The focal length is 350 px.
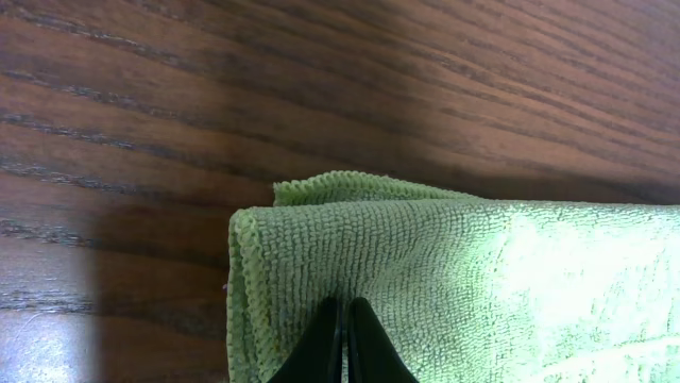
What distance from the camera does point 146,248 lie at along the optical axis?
0.083 meters

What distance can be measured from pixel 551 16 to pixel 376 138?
0.307 feet

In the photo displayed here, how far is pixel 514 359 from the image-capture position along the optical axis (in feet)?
0.385

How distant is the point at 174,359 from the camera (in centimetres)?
8.7

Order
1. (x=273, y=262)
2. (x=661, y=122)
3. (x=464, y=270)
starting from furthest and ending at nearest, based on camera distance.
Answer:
(x=661, y=122) → (x=464, y=270) → (x=273, y=262)

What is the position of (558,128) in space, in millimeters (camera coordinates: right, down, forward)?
(88, -26, 139)

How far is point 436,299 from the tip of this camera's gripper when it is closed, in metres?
0.030

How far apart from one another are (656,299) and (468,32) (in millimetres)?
137

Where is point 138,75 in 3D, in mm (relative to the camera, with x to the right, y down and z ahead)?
(-48, -27, 80)

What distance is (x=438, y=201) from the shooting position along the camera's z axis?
0.099 meters

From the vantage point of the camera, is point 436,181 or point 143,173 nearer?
point 143,173

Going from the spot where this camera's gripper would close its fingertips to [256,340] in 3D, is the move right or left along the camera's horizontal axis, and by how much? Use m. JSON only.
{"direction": "left", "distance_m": 0.020}

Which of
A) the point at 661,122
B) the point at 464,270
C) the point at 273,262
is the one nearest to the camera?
the point at 273,262

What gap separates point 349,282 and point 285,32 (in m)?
0.069

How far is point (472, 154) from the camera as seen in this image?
0.122m

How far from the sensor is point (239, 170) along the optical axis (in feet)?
0.297

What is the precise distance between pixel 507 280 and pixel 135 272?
0.354ft

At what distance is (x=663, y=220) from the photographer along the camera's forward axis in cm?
13.5

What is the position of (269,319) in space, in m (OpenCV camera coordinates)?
(-0.018, 0.031, 0.084)

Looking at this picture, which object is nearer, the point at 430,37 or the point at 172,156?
the point at 172,156

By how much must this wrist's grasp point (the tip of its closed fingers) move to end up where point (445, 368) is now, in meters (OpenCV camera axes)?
(0.033, 0.021, 0.011)

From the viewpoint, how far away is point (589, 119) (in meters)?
0.147

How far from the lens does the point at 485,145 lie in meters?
0.124

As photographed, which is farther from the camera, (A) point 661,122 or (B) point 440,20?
(A) point 661,122

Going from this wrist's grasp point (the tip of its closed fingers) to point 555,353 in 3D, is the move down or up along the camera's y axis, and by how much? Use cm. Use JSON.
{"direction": "down", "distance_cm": 2.6}

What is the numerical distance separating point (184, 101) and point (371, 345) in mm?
71
